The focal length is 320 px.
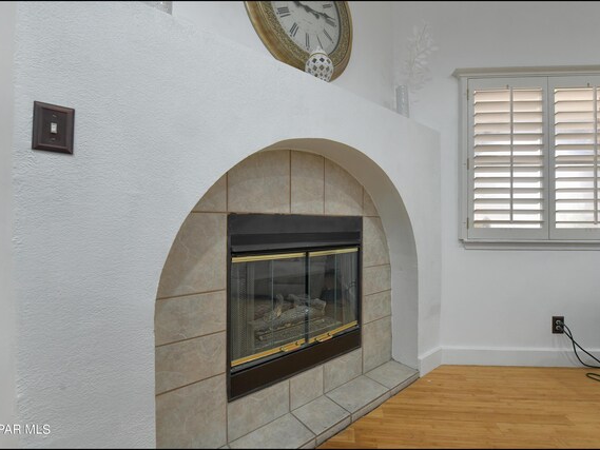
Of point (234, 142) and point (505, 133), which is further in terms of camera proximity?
point (505, 133)

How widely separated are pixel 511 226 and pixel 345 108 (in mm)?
1289

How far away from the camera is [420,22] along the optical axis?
193 centimetres

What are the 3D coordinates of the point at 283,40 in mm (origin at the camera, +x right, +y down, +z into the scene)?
(-70, -796, 1384)

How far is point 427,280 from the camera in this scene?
5.81ft

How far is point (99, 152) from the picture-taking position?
717mm

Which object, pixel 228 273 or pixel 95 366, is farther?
pixel 228 273

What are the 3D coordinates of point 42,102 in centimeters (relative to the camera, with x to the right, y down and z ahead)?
(-51, -24, 66)

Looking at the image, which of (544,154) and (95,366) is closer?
(95,366)

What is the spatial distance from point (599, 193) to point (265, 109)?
1.99 m

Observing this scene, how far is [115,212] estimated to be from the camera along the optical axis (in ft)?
2.41

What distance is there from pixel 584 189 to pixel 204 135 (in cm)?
207

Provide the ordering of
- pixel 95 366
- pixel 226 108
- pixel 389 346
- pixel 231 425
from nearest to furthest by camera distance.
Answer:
1. pixel 95 366
2. pixel 226 108
3. pixel 231 425
4. pixel 389 346

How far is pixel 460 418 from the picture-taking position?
1323mm

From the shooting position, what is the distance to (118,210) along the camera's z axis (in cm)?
74

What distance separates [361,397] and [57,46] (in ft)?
5.11

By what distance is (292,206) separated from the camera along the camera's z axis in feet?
4.31

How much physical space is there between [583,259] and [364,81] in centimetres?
165

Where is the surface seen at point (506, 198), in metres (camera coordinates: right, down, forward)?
(1.21, -0.15, 1.82)

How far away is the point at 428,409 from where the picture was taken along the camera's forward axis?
1404 millimetres

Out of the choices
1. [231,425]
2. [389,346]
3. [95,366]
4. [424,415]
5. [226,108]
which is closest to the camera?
[95,366]

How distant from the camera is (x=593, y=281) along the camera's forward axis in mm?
1797

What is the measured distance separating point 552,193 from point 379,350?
1340 mm
